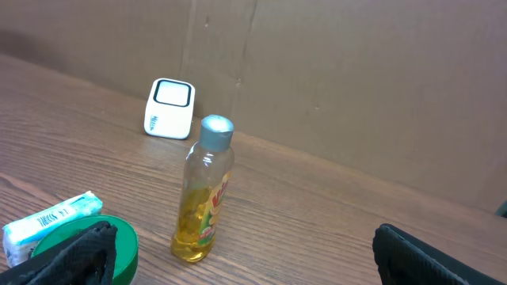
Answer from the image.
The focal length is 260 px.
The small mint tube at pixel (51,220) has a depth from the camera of 23.2cm.
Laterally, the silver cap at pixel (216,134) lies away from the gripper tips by 3.2cm to the left.
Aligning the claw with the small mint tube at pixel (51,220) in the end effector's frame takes 18.2cm to the left and 9.1cm down.
